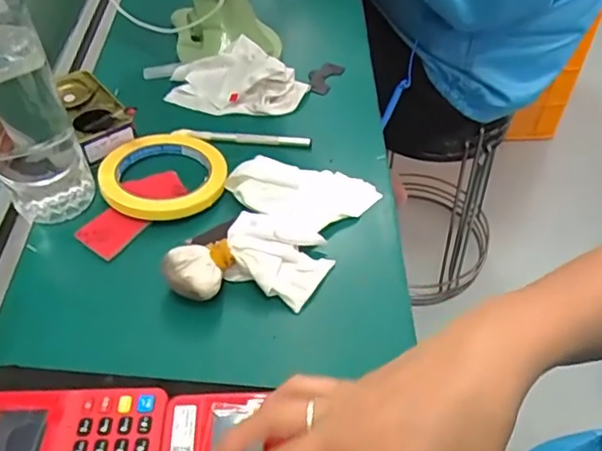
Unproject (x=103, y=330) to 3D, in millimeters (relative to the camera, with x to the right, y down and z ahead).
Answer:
(-136, 73, 409)

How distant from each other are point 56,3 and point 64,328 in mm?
1046

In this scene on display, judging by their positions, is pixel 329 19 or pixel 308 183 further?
pixel 329 19

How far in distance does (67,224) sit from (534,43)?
672 millimetres

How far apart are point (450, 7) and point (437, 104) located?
0.660 feet

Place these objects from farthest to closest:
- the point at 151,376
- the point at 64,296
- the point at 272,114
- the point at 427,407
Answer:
the point at 272,114
the point at 64,296
the point at 151,376
the point at 427,407

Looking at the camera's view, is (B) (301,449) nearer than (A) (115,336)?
Yes

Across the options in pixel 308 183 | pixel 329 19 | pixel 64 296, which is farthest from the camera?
pixel 329 19

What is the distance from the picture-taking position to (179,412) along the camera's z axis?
0.34 metres

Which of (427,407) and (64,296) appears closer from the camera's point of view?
(427,407)

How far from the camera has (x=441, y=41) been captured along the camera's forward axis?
2.665 feet

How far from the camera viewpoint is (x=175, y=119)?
1.921 ft

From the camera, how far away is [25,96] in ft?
1.36

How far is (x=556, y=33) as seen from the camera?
0.80m

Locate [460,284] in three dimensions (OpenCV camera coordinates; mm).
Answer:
(348, 128, 1242)

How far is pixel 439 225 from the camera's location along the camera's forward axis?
4.738 ft

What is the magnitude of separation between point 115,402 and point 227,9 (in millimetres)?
413

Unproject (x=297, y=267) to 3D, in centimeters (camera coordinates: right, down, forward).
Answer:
(-0.3, 3.2, 43.9)

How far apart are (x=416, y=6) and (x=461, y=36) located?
0.08 meters

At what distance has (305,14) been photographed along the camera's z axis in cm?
76.4

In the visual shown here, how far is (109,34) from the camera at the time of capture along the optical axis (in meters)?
0.64

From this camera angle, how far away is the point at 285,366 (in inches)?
15.74

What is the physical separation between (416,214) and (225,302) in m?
1.09
